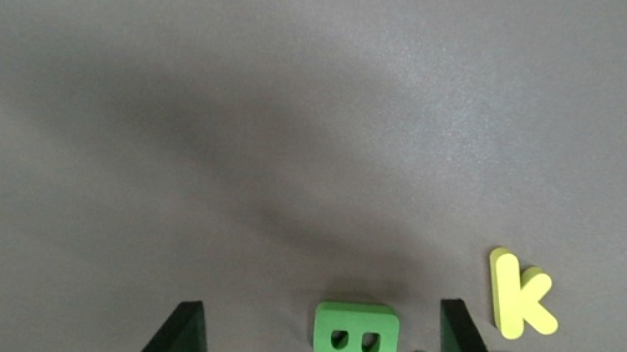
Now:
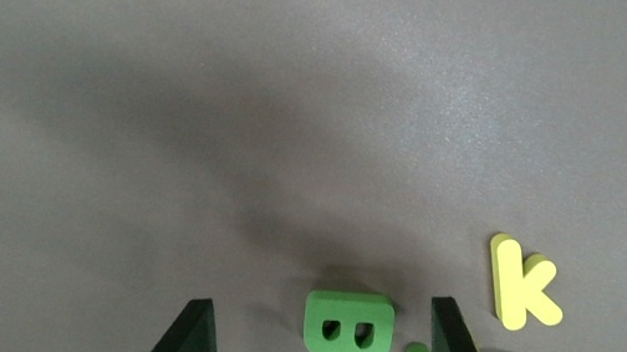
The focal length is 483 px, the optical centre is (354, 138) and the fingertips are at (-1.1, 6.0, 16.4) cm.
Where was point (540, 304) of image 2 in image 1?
[536, 314]
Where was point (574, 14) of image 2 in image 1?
[568, 41]
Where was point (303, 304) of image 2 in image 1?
[313, 315]
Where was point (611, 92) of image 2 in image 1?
[603, 114]
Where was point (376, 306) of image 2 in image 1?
[382, 317]
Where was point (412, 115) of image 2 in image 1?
[416, 136]
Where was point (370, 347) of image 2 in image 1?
out of view
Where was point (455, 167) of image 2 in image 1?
[457, 185]
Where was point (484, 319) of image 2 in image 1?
[484, 328]
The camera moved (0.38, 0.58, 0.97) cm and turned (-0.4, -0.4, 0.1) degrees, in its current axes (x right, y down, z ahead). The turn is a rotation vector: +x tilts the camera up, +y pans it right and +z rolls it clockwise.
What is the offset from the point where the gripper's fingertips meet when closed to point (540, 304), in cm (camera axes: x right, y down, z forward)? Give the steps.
Match in image 1: (536, 314)
Lens distortion: small
Without the rotation = (536, 314) rotated by (0.4, 0.4, -0.1) degrees = (540, 310)
Disparity in y = 310 − 304 = 6 px, too small to triangulate
Depth ≈ 16.9 cm
Right of the camera = (x − centre x) × depth ÷ focal length = (540 − 354) × 16.9 ÷ 483 = 6.5 cm
Down from the camera = (y − centre y) × depth ÷ focal length = (304 − 138) × 16.9 ÷ 483 = 5.8 cm
Offset = (right, down, depth) − fingertips = (6.5, 5.8, 16.9) − (-1.1, 6.0, 16.4) = (7.6, -0.2, 0.5) cm
Is that point where the fingertips would close? no
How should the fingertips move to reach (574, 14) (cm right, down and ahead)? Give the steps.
Match in image 1: (568, 41)
Lens distortion: small
Without the rotation = (568, 41) rotated by (0.4, 0.4, -0.1) degrees = (572, 37)
Disparity in y = 37 − 14 = 23 px
Pixels from centre = 37 − 138 = -101 px
Depth = (focal length × move down − pixels from centre × move ahead) ÷ disparity = (483 × 0.58 − (-101) × 0.97) ÷ 23 = (280.14 − (-97.97)) ÷ 23 = 378.11 ÷ 23 = 16.4 cm
Right of the camera = (x − centre x) × depth ÷ focal length = (574 − 354) × 16.4 ÷ 483 = 7.5 cm
Down from the camera = (y − centre y) × depth ÷ focal length = (14 − 138) × 16.4 ÷ 483 = -4.2 cm
Offset = (right, down, depth) − fingertips = (7.5, -4.2, 16.4) − (-1.1, 6.0, 16.4) = (8.6, -10.2, 0.0) cm
Is that point where the fingertips would close? no
